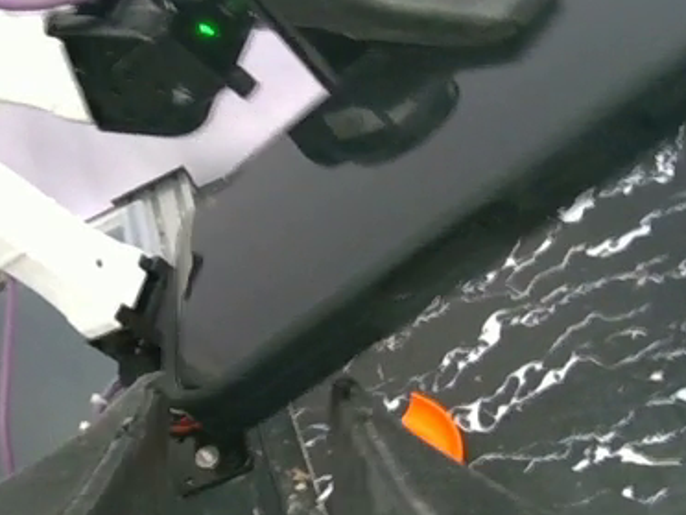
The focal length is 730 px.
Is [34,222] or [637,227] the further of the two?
[637,227]

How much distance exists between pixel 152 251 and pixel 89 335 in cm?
26.0

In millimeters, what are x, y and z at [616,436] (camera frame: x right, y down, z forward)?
(187, 124, 516)

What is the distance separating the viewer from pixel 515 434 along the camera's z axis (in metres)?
0.535

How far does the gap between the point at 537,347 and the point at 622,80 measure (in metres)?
0.500

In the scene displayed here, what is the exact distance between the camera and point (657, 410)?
0.520 m

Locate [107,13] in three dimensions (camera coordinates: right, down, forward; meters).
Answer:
(-0.099, -0.102, 0.298)

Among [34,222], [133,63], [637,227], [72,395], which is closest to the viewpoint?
[133,63]

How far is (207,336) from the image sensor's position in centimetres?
12.9

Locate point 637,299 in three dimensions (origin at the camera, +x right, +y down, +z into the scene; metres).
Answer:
(0.223, 0.033, 0.579)

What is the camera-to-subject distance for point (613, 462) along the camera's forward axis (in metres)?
0.505

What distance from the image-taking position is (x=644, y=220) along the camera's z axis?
0.625 m

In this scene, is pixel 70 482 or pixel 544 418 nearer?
pixel 70 482

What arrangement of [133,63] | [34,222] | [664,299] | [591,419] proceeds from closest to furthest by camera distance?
[133,63]
[34,222]
[591,419]
[664,299]

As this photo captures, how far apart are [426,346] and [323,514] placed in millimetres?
160

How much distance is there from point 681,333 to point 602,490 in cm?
13.6

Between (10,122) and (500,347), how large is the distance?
0.541m

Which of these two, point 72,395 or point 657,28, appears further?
point 72,395

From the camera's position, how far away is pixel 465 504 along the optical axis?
8.3 cm

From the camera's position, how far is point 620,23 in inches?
4.32

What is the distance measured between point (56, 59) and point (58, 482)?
0.885 ft

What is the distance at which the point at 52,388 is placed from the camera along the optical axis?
0.694 meters

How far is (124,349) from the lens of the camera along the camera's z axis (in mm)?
531
